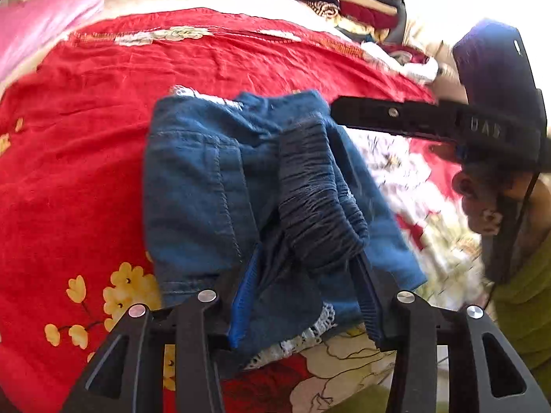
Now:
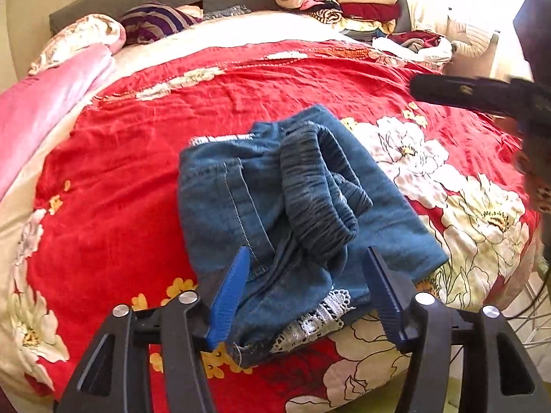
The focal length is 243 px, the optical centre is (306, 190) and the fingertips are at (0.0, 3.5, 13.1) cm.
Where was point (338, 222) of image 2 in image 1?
[345, 224]
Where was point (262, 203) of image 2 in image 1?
[255, 195]
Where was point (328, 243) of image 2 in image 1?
[331, 252]
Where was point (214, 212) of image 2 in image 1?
[195, 192]
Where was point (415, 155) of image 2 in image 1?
[399, 166]
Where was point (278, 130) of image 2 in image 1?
[267, 107]
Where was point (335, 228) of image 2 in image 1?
[340, 232]
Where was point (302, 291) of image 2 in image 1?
[290, 306]
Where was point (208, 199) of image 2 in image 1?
[190, 172]
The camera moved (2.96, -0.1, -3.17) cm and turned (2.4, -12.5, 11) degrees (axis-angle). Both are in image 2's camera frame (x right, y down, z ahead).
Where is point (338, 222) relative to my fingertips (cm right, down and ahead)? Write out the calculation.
Match in image 1: (345, 224)
Lens distortion: small
Corrected for the turn = (345, 224) rotated by (-2.4, 12.5, -11) degrees = (410, 223)
Disparity in x = 410 - 338 = 72 px
Pixels from centre = 410 - 306 = 104 px
Depth = (focal length × move right - pixels from centre × move ahead) / disparity = (243 × 2.96 - 104 × (-3.17)) / 72 = (719.28 - (-329.68)) / 72 = 1048.96 / 72 = 14.6 cm
Right of the camera = (x - centre x) × depth / focal length = (338 - 306) × 14.6 / 243 = 1.9 cm
Down from the camera = (y - centre y) × depth / focal length = (222 - 190) × 14.6 / 243 = 1.9 cm
From the fingertips = (right, down, depth) - fingertips = (1.9, 1.9, 14.6) - (0.0, 3.5, 13.1) = (1.9, -1.6, 1.5) cm
Between the fingers? no
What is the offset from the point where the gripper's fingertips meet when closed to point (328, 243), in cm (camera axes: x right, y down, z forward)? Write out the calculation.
Match in image 1: (331, 252)
Lens distortion: small
Corrected for the turn = (331, 252) rotated by (-2.4, 12.5, -11) degrees = (400, 255)
Disparity in x = 400 - 328 = 72 px
Pixels from centre = 400 - 306 = 94 px
Depth = (focal length × move right - pixels from centre × move ahead) / disparity = (243 × 2.96 - 94 × (-3.17)) / 72 = (719.28 - (-297.98)) / 72 = 1017.26 / 72 = 14.1 cm
Right of the camera = (x - centre x) × depth / focal length = (328 - 306) × 14.1 / 243 = 1.3 cm
Down from the camera = (y - centre y) × depth / focal length = (243 - 190) × 14.1 / 243 = 3.1 cm
From the fingertips = (right, down, depth) - fingertips = (1.3, 3.1, 14.1) - (0.0, 3.5, 13.1) = (1.3, -0.4, 1.0) cm
Between the fingers? maybe
